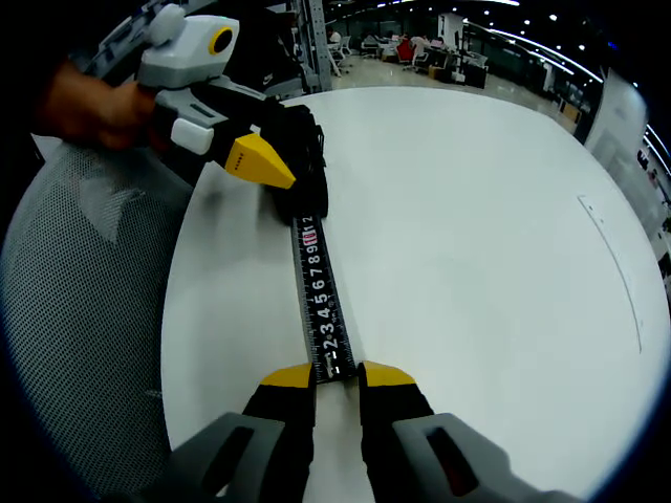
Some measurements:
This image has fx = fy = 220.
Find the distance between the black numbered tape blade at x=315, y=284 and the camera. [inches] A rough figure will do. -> ~6 in.
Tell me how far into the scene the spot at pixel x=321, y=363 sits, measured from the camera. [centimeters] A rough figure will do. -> ~11 cm.
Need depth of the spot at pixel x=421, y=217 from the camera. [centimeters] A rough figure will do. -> ~18 cm.
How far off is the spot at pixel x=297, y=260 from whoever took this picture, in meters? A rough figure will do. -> ~0.16 m.
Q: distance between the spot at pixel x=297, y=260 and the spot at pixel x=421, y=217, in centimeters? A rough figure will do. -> ~11 cm.
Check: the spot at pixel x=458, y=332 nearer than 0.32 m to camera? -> Yep.
